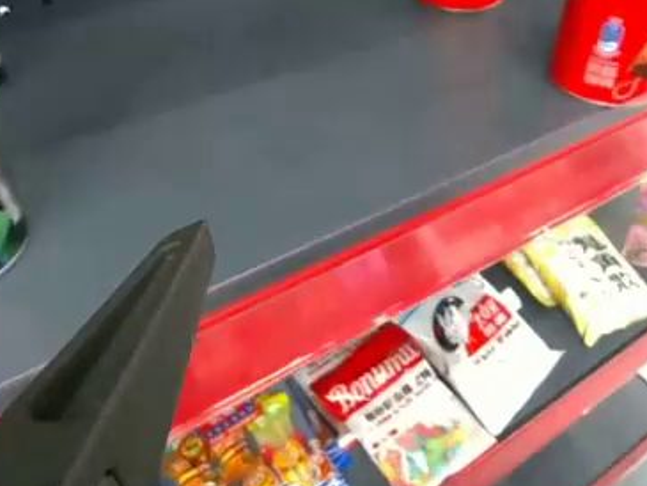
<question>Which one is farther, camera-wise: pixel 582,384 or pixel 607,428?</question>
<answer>pixel 607,428</answer>
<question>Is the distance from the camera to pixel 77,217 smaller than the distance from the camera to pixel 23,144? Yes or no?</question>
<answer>yes</answer>
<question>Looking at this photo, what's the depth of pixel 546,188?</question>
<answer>0.280 m</answer>
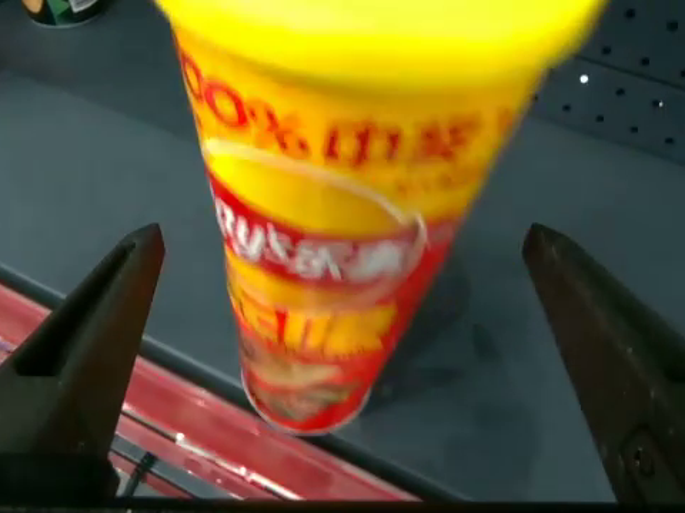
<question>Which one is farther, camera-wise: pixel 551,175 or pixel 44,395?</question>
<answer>pixel 551,175</answer>
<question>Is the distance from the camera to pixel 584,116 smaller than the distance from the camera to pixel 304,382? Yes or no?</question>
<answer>no</answer>
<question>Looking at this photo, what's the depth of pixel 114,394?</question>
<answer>0.091 m</answer>
